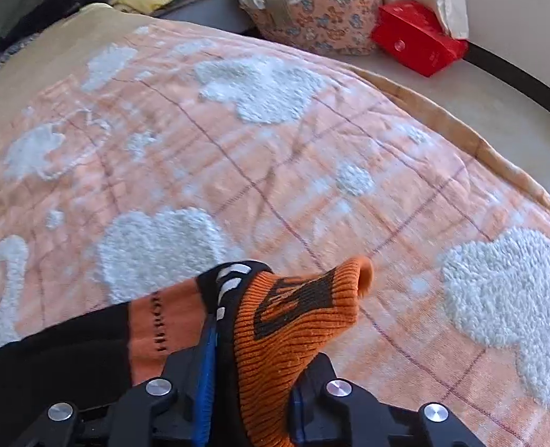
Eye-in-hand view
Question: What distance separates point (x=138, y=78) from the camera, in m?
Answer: ~0.312 m.

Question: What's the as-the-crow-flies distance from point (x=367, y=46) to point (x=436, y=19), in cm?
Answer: ~31.6 cm.

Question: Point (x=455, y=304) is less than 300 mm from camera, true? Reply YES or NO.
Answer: YES.

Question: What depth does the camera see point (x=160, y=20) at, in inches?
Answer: ~17.7 in.

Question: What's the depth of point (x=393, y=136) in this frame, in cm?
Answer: ~18.5 cm.

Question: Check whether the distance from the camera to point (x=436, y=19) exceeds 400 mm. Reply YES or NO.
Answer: YES.

